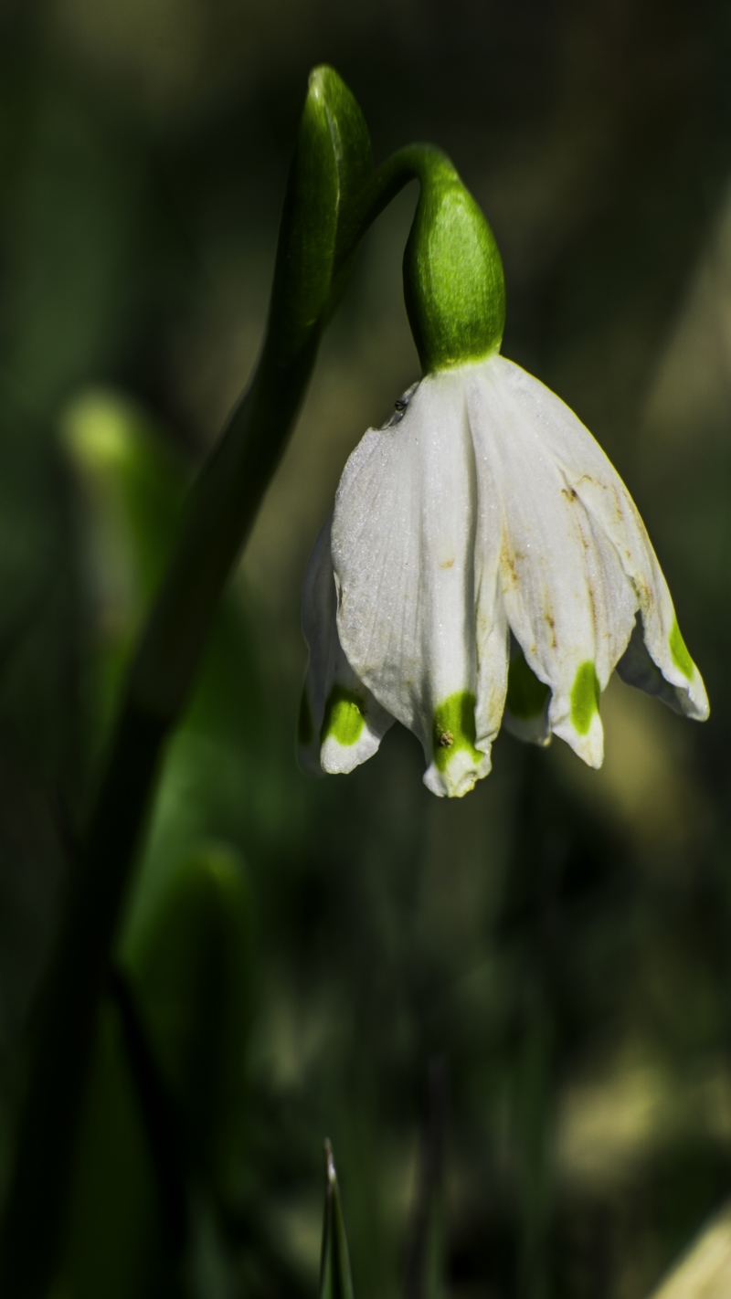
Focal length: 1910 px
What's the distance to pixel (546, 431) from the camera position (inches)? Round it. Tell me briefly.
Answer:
Depth: 4 in.
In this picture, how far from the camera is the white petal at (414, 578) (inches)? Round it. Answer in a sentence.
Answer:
Its depth is about 4 in.
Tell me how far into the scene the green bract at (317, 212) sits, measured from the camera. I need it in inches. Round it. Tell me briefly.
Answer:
Roughly 4 in from the viewpoint.
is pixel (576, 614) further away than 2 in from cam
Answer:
yep
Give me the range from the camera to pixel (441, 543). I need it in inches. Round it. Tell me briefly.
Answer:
Estimated at 4 in.
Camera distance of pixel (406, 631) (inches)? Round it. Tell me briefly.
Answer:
4 in, roughly.
